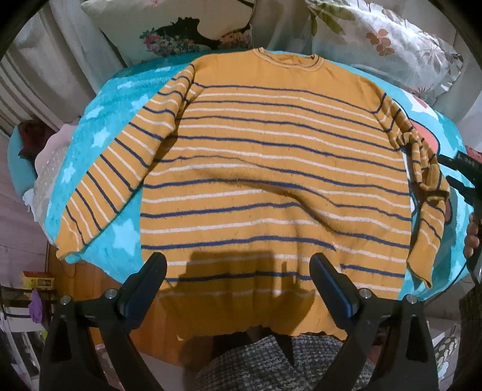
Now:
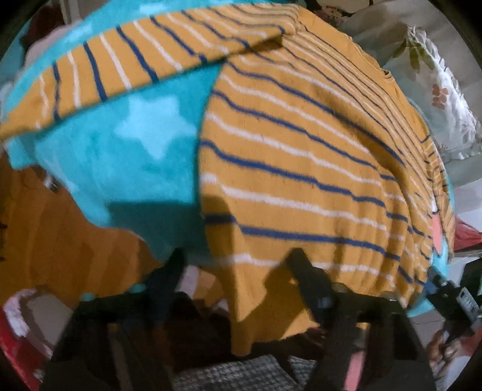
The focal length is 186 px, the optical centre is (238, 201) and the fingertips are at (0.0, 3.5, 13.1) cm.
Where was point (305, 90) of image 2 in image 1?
[191, 177]
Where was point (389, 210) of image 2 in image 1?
[292, 235]
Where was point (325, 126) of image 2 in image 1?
[210, 197]
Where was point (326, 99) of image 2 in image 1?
[206, 174]
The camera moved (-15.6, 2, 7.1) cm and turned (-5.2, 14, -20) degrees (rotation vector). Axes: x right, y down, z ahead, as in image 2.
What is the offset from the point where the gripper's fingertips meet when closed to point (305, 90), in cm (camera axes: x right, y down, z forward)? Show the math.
Match in image 1: (191, 177)
Lens distortion: too large to triangulate
Estimated depth ≈ 14.2 cm
Right of the camera ≈ 6.2 cm
Down from the camera ≈ -10.3 cm
From the fingertips = (right, down, depth) − fingertips = (6.2, -10.3, 14.2) − (0.0, 3.5, 13.1) = (6.2, -13.8, 1.1) cm
Would closing now pinch that exact spot? no
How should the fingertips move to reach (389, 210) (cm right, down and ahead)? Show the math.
Match in image 1: (292, 235)
Lens distortion: too large to triangulate
Estimated depth ≈ 14.3 cm
Right of the camera ≈ 15.4 cm
Down from the camera ≈ 0.9 cm
From the fingertips = (right, down, depth) − fingertips = (15.4, 0.9, 14.3) − (0.0, 3.5, 13.1) = (15.4, -2.6, 1.2) cm
Would closing now pinch that exact spot? no
